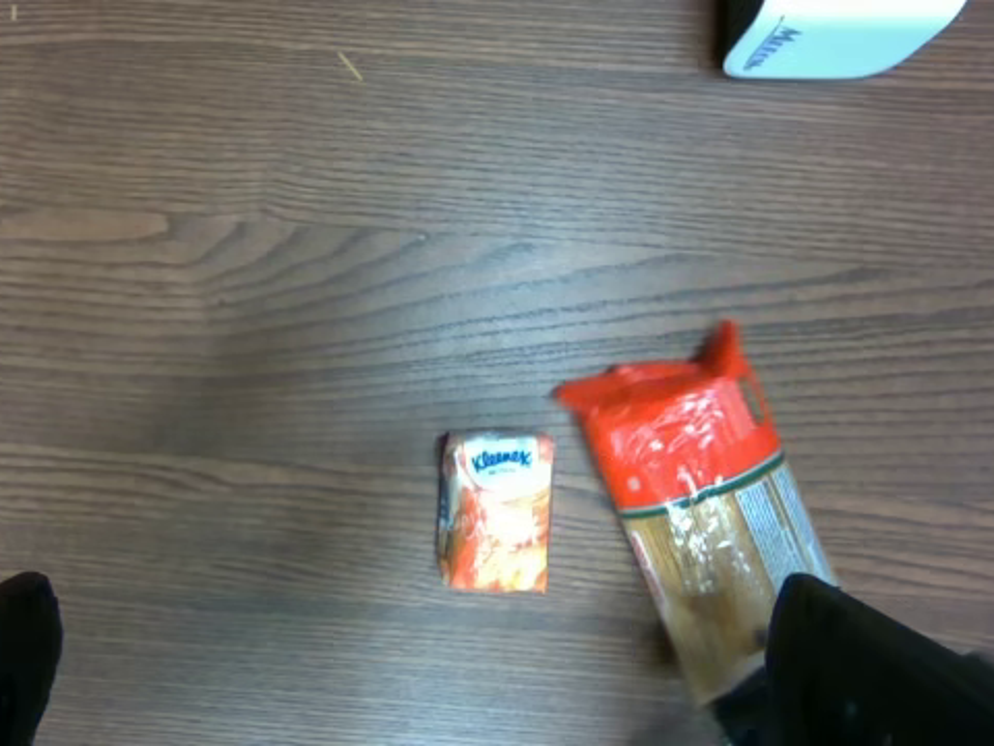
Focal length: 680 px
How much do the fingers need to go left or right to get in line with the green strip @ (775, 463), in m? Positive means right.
0.18
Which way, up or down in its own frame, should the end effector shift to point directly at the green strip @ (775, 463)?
down
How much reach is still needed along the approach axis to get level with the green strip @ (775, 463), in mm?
205
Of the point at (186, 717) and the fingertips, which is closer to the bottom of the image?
the point at (186, 717)
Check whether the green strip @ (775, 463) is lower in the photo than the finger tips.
no
